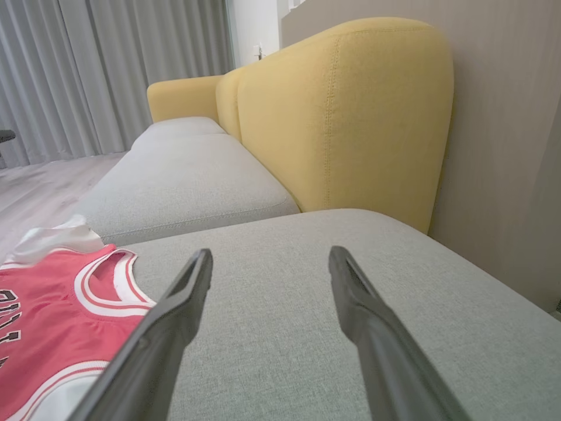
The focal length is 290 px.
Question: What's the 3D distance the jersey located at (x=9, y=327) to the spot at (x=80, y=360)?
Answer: 121 mm

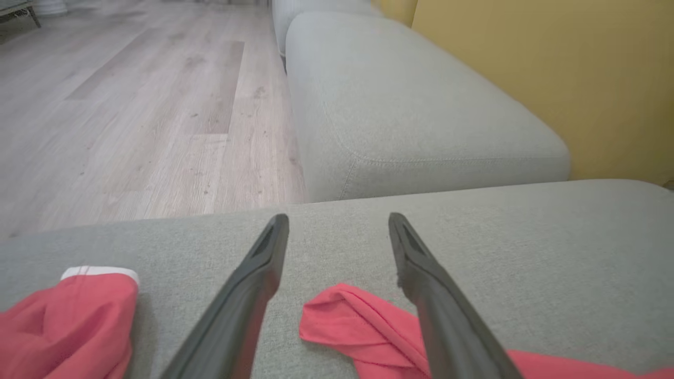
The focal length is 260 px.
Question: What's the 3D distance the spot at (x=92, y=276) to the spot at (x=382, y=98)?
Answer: 507 mm

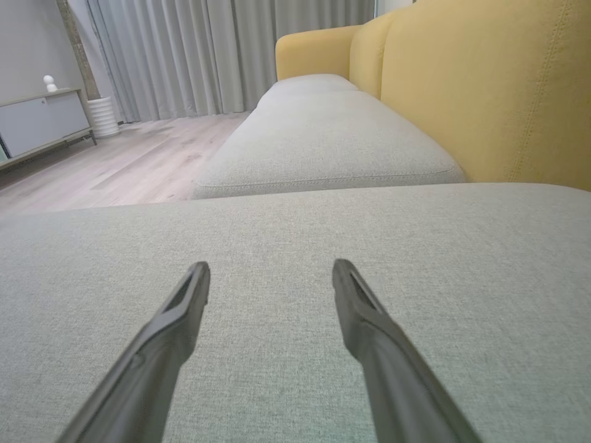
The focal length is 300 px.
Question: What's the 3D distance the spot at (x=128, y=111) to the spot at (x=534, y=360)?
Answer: 4440 mm

